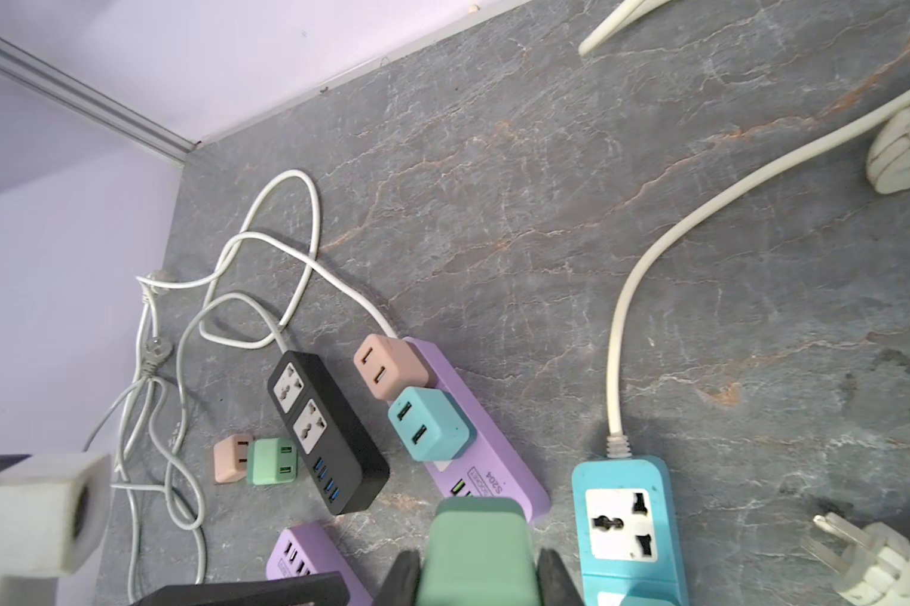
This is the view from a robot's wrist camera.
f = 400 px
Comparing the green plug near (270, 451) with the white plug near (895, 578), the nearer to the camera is the white plug.
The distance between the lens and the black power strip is 33.0 cm.
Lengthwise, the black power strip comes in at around 16.5 cm.
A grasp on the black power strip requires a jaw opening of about 5.8 cm.
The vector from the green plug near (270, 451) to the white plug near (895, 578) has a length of 43.4 cm.
